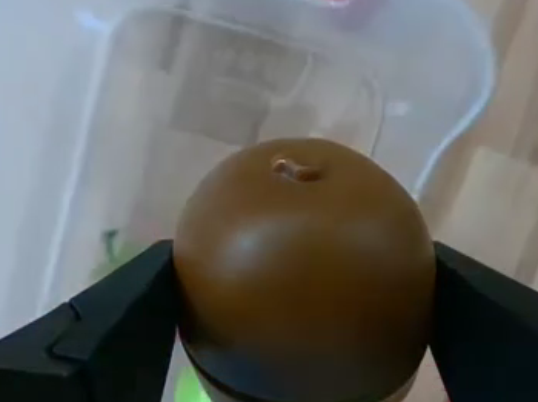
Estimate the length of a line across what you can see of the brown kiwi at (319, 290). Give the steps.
True size: about 4.5 cm
Edges: (185, 302), (433, 280)
Apparent size = sqrt((433 - 185)^2 + (302 - 280)^2) = 249 px
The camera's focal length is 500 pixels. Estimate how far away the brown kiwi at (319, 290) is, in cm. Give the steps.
Depth = focal length * true size / apparent size = 500 * 4.5 / 249 = 9.0 cm
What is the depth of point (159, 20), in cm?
20.8
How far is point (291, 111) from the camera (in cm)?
21.0
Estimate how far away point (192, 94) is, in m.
0.210
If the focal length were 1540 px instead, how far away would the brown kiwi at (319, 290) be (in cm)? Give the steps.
Depth = focal length * true size / apparent size = 1540 * 4.5 / 249 = 27.8 cm
